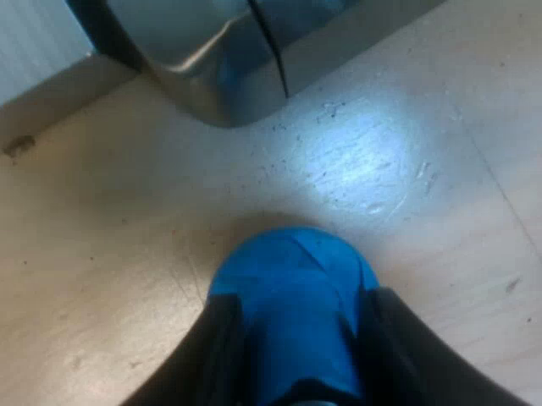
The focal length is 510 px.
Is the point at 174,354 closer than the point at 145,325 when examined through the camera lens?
Yes

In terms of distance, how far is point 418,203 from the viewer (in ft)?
0.528

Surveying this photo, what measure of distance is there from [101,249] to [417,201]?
98mm

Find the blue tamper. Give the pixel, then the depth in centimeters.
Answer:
(292, 271), 13.4 centimeters

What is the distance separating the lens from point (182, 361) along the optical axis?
0.284 feet

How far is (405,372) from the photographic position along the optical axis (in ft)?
0.263

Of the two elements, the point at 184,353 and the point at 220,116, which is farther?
the point at 220,116

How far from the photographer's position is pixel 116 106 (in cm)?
14.6

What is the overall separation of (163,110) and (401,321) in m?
0.091

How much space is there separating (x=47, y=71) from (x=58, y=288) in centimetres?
7.9

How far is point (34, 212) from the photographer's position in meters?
0.150

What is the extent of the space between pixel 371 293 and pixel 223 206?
2.37 inches

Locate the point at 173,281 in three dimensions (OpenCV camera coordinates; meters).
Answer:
(-0.032, 0.020, 0.158)

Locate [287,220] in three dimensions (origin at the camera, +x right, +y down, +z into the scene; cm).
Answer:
(0.3, 0.1, 15.8)

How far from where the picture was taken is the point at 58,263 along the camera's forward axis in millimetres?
154

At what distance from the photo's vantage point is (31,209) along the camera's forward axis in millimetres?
150

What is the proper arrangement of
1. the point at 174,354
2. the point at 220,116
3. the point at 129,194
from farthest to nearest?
the point at 129,194 → the point at 220,116 → the point at 174,354

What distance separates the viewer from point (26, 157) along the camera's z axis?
0.147 m
